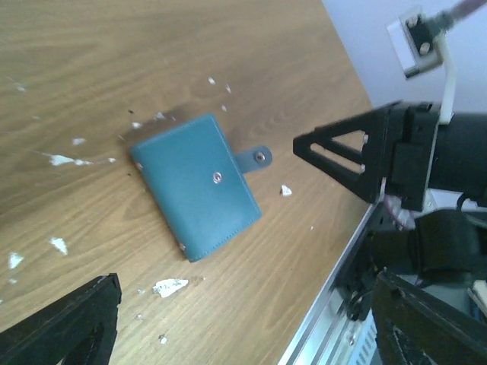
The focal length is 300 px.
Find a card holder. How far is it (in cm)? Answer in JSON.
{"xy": [192, 171], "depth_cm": 24.7}
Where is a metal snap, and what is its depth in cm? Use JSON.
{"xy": [217, 176], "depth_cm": 25.6}
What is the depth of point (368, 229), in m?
0.448
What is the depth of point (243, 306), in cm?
28.2
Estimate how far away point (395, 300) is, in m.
0.075
